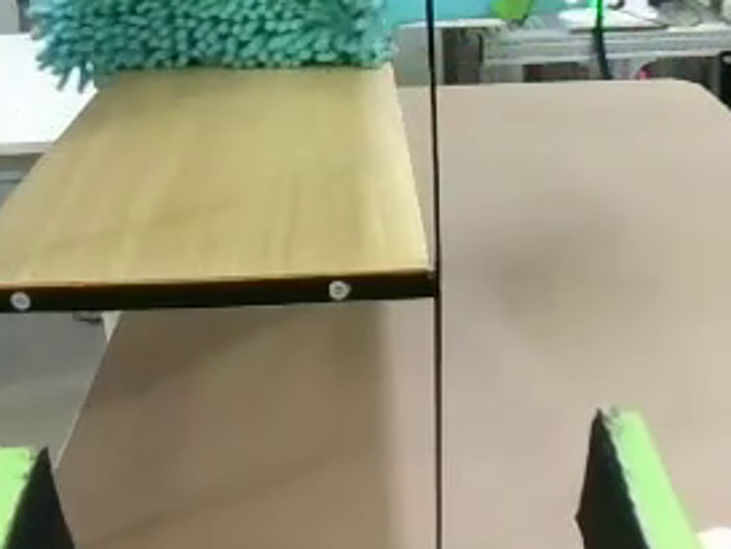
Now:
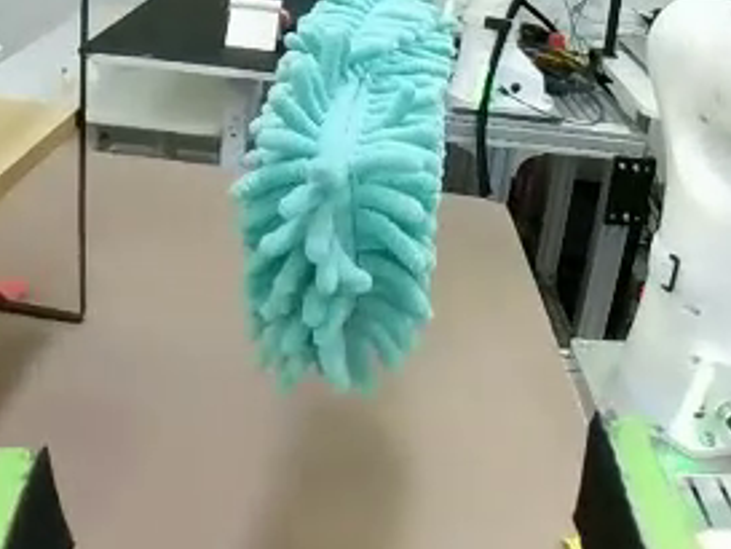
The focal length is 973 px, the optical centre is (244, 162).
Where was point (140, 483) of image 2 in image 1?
[566, 297]
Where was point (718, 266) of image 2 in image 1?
out of view
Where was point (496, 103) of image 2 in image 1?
[608, 18]
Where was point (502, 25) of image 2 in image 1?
out of view
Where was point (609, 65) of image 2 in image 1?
out of view
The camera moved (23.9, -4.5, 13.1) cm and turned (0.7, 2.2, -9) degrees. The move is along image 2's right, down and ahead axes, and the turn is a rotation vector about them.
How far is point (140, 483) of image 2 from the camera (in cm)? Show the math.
Same point in image 1: (566, 297)
Lens distortion: too large to triangulate
Depth: about 52.2 cm
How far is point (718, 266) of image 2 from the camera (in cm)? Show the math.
Same point in image 1: out of view, so can't triangulate
Depth: about 76.4 cm
